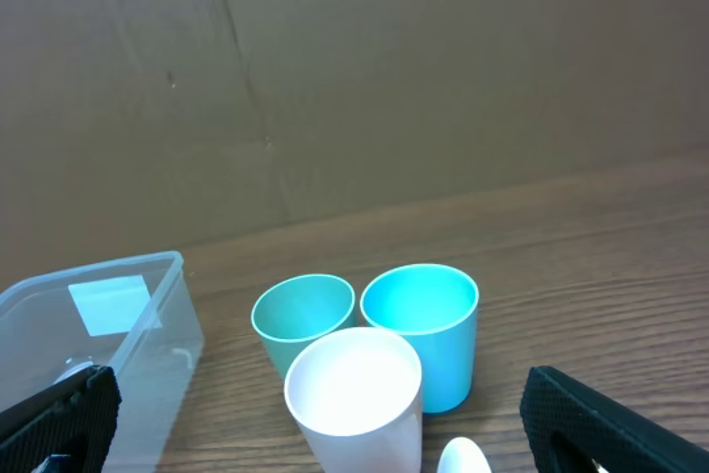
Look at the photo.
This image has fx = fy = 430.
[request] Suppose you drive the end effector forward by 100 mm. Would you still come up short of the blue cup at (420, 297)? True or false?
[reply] True.
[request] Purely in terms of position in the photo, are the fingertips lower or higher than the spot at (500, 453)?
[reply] Higher.
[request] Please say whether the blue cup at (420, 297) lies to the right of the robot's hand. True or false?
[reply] True.
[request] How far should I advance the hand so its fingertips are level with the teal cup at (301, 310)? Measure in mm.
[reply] ~210 mm.
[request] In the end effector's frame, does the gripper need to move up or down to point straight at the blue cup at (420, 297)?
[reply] Down.
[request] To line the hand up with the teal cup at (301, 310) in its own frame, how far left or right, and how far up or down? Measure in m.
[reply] Left 0.012 m / down 0.124 m.
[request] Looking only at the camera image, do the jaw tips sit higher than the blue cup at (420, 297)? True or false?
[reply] False.
